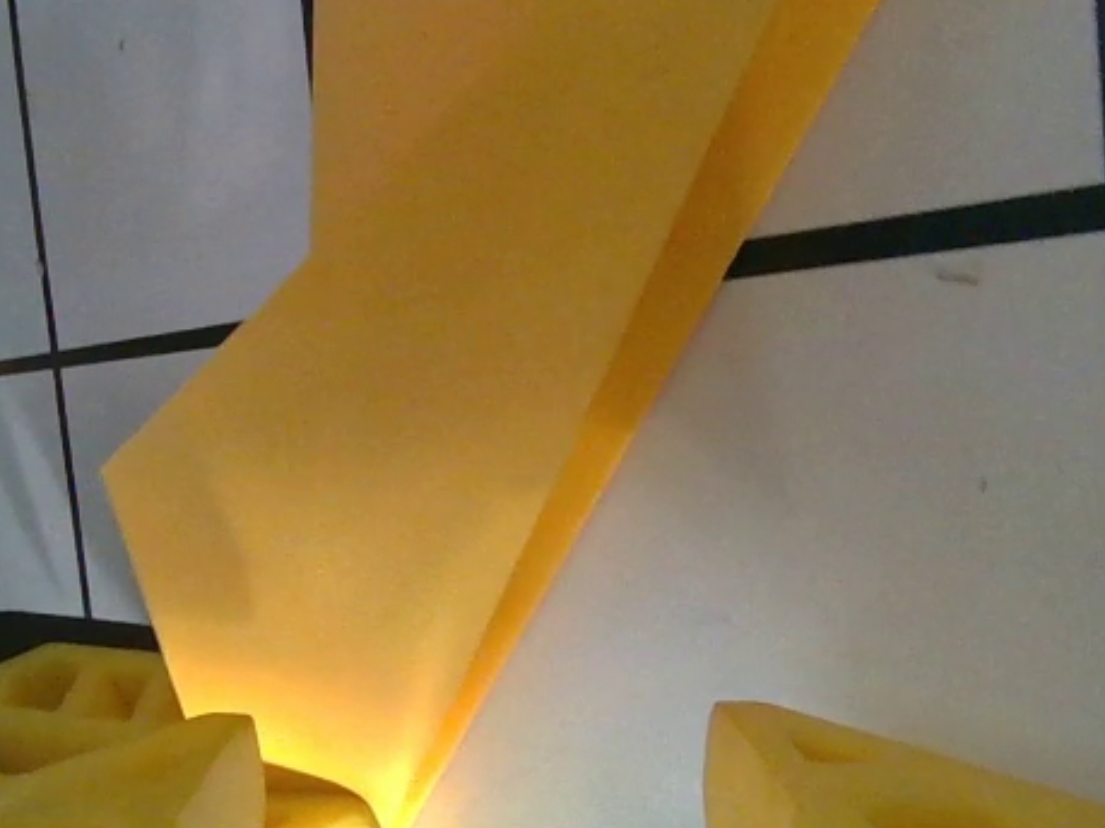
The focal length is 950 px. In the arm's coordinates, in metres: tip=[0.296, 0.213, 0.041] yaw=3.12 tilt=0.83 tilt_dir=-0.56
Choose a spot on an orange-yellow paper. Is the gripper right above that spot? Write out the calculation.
Orange-yellow paper: pixel (588, 22)
Going straight down, the gripper lands at: (646, 675)
Error right in the image: about 0.001 m
Error up in the image: about 0.074 m
Image right, in the arm's axes = (cos(yaw), sin(yaw)) = (cos(3.12), sin(3.12)) = (-1.000, 0.022)
Image up, in the arm's axes = (-sin(yaw), cos(yaw)) = (-0.022, -1.000)
Move = error right * image right + error up * image up = 0.001 * (-1.000, 0.022) + 0.074 * (-0.022, -1.000) = (-0.003, -0.074) m
New position = tip + move = (0.296, 0.213) + (-0.003, -0.074) = (0.293, 0.139) m
Length of the move = sqrt((-0.003)^2 + (-0.074)^2) = 0.074 m
Lined up (within 0.02 m)? 0.074 >= 0.02, so no
